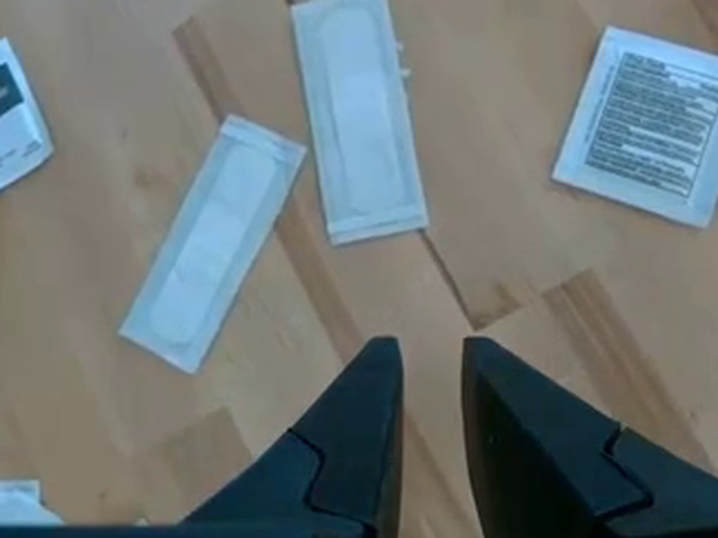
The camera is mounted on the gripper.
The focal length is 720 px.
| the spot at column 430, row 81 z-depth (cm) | 25.1 |
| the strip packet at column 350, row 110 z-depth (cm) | 25.5 |
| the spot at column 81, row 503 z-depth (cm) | 26.0 |
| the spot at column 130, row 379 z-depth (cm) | 26.1 |
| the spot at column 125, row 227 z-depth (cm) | 26.8 |
